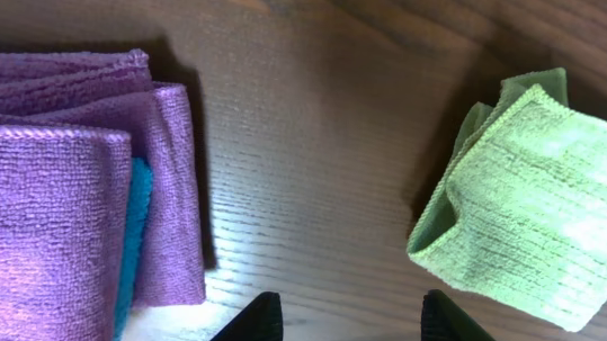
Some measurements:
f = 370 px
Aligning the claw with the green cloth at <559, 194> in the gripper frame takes 11.8 centimeters to the right and 2.3 centimeters down.
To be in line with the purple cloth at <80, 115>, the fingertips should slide 11.3 centimeters to the left.
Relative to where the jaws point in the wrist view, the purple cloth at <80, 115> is 2.8 centimeters up.
